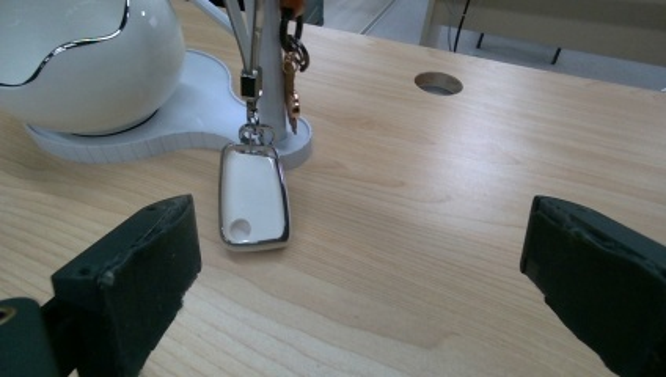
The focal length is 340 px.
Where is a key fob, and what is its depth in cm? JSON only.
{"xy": [253, 187], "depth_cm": 20.4}
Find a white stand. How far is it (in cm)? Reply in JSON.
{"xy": [197, 121], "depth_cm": 26.8}
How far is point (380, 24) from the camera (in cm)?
214.4
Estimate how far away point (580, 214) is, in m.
0.075
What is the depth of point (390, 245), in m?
0.208
